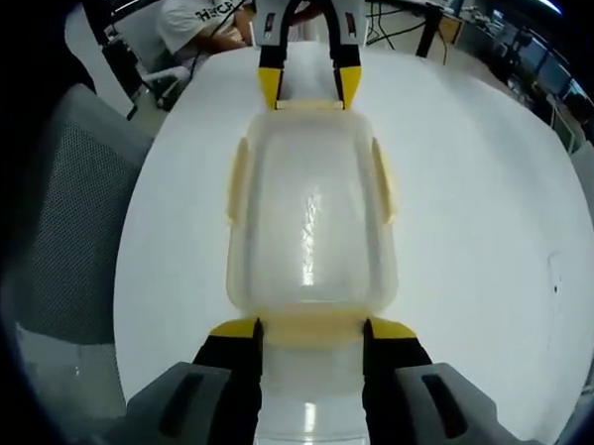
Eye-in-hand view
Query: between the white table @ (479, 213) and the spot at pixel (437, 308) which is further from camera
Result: The white table @ (479, 213)
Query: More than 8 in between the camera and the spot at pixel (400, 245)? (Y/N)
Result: N
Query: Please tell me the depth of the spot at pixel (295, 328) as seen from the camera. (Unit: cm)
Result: ~11 cm
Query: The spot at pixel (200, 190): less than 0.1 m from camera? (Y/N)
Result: N
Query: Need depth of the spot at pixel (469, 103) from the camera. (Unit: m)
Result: ~0.23 m
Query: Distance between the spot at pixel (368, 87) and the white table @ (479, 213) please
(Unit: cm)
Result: ~21 cm
